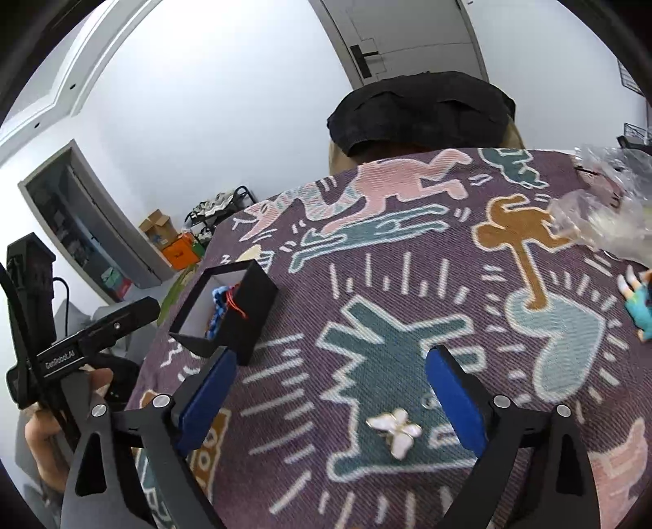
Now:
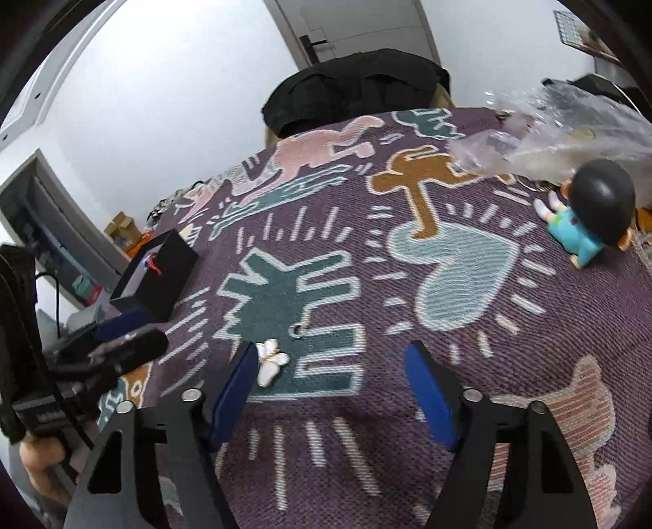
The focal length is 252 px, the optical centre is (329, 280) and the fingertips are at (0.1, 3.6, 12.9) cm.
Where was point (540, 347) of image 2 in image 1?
[614, 414]
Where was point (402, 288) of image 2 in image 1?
[522, 361]
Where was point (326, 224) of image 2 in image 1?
[439, 280]
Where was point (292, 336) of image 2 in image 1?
[423, 406]
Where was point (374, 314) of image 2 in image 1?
[500, 386]
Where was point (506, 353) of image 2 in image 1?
[593, 420]
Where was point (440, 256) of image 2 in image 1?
[551, 330]
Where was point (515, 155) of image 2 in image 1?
[614, 236]
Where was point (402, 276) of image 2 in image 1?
[521, 349]
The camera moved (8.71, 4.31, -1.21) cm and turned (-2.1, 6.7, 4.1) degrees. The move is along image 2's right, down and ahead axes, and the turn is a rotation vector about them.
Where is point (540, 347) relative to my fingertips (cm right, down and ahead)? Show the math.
Same point in image 1: (614, 414)
Lens distortion: too large to triangulate
Depth ≈ 11.0 cm
Right of the camera ≈ 12.9 cm
Down from the camera ≈ 4.2 cm
Offset = (right, down, depth) - fingertips = (12.9, 4.2, 11.0) - (0.1, 3.6, 12.9) = (12.8, 0.6, -1.9) cm
Between the fingers? no
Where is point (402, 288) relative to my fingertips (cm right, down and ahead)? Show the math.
Same point in image 1: (522, 361)
Lens distortion: too large to triangulate
Depth ≈ 18.1 cm
Right of the camera ≈ 5.4 cm
Down from the camera ≈ 0.6 cm
Offset = (right, down, depth) - fingertips = (5.4, 0.6, 18.1) - (0.1, 3.6, 12.9) = (5.3, -3.0, 5.2) cm
Between the fingers? no
